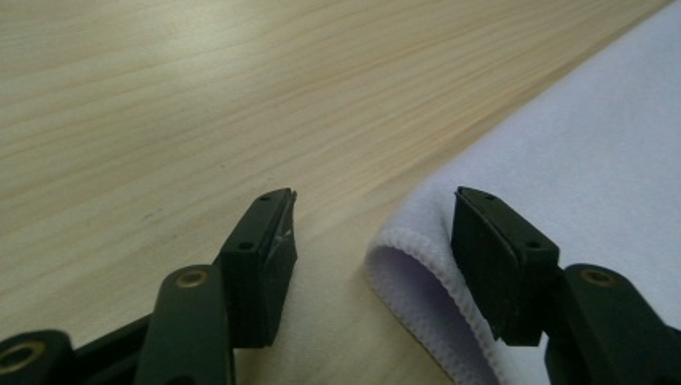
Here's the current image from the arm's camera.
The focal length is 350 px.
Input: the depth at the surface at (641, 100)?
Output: 19.6 centimeters
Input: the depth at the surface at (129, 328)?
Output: 6.3 centimeters
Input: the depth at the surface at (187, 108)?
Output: 13.8 centimeters
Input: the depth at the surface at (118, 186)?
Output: 11.7 centimeters
